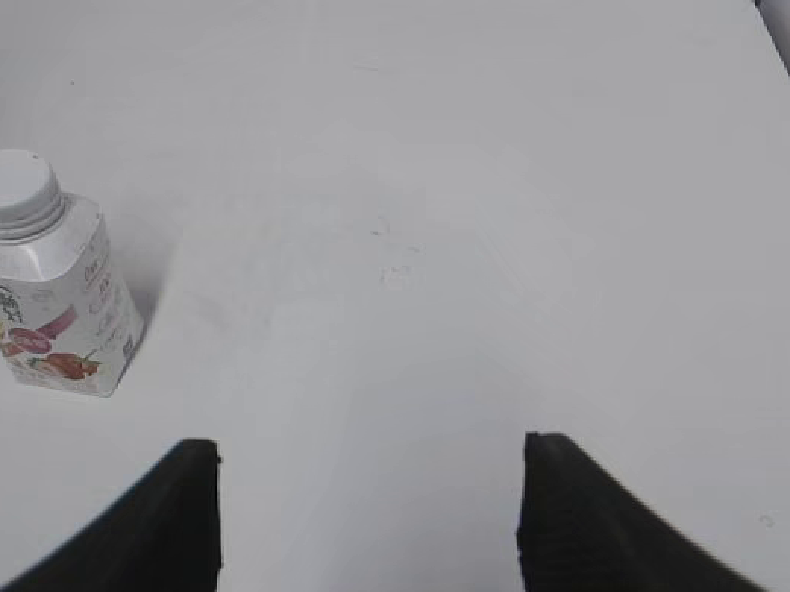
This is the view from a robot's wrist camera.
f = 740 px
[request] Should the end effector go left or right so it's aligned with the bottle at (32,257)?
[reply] left
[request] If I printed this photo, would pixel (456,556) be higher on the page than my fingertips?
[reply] no
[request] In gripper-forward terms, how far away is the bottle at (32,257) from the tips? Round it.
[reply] 20 cm
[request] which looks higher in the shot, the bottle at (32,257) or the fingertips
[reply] the bottle at (32,257)
